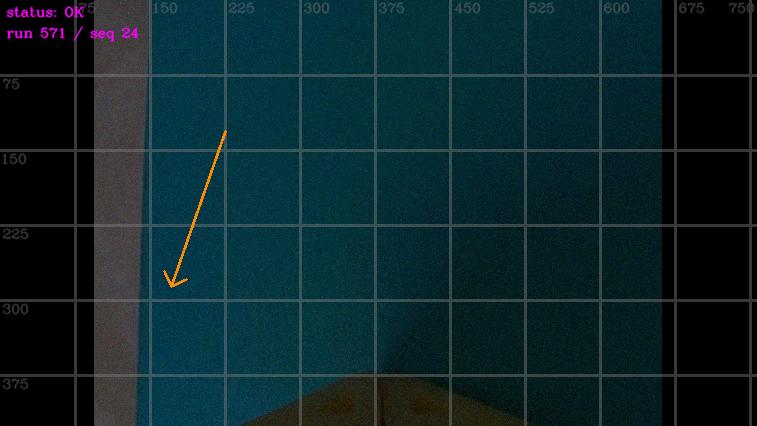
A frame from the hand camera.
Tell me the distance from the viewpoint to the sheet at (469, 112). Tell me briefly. 3.0 inches.
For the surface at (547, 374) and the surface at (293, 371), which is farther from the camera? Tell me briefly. That's the surface at (293, 371).
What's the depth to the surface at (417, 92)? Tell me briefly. The camera is 3.1 inches from the surface at (417, 92).
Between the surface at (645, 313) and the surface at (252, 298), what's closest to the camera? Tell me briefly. Looks like the surface at (645, 313).
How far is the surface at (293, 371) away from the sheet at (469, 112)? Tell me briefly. Straight line: 2.1 inches.
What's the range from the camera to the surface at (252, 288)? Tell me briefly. Roughly 4.1 inches from the viewpoint.
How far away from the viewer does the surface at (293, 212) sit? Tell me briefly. I'd say 3.7 inches.
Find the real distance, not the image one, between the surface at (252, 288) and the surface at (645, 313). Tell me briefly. Somewhere around 2.4 inches.
